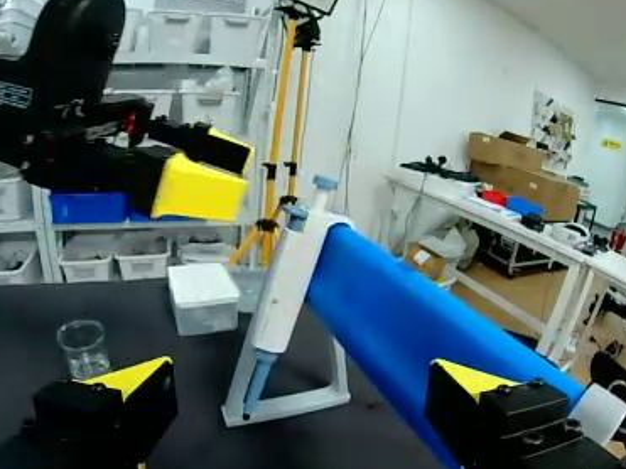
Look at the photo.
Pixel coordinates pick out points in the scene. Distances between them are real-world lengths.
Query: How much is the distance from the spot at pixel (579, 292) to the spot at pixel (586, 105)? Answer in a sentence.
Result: They're about 4.49 m apart.
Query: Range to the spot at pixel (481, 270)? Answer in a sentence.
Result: It's about 2.95 m away.
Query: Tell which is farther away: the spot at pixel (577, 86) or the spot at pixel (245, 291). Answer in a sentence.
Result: That would be the spot at pixel (577, 86).
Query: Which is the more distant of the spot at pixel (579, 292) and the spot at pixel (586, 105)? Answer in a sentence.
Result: It's the spot at pixel (586, 105).
